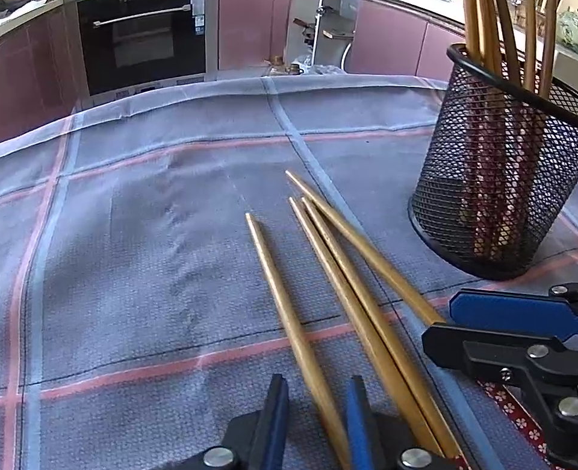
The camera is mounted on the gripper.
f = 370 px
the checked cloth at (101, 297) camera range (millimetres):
141
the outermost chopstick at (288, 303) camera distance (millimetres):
143
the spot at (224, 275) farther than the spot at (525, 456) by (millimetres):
57
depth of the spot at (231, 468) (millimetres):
67
